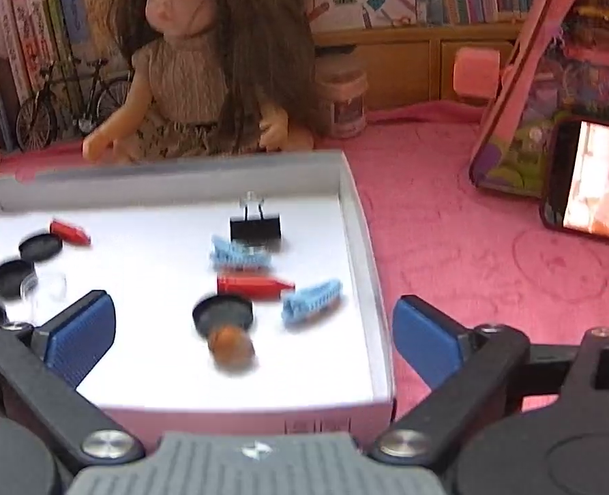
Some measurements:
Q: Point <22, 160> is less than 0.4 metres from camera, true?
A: No
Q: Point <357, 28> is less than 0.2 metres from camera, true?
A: No
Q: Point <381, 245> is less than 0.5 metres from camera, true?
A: Yes
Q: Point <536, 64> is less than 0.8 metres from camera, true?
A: Yes
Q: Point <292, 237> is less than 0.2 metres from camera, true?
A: No
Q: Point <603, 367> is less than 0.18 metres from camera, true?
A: Yes
